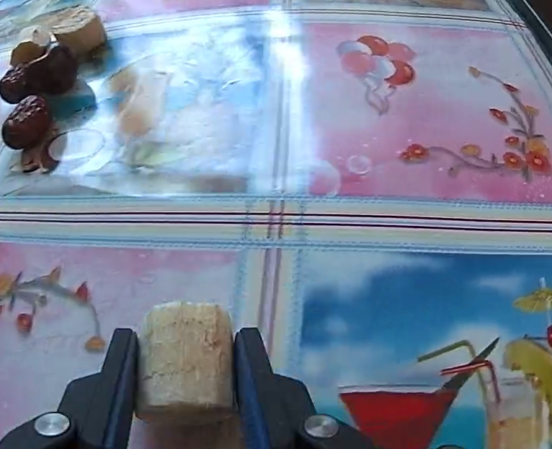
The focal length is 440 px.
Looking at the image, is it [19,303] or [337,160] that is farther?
[337,160]

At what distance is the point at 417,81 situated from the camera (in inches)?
7.40

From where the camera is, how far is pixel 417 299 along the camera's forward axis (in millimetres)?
129

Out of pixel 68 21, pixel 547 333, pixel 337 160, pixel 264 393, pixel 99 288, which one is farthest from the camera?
pixel 68 21

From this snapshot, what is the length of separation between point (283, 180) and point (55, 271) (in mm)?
89

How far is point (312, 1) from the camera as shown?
237mm

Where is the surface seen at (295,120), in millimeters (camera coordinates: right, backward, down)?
(9, -177, -42)

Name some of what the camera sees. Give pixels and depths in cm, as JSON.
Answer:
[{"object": "tablecloth", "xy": [404, 102], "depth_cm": 18.0}]

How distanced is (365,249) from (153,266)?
0.070m

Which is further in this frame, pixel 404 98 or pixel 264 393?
pixel 404 98

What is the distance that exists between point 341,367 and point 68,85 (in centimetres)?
18.6

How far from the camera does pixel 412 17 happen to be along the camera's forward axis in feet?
0.729

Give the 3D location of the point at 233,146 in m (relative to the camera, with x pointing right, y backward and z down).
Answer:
(-0.016, -0.171, -0.030)

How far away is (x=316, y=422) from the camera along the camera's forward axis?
79mm

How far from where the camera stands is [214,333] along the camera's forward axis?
0.110 meters

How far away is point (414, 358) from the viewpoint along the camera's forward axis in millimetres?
119

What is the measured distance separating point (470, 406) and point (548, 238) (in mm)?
67

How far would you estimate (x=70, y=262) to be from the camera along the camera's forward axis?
145 millimetres
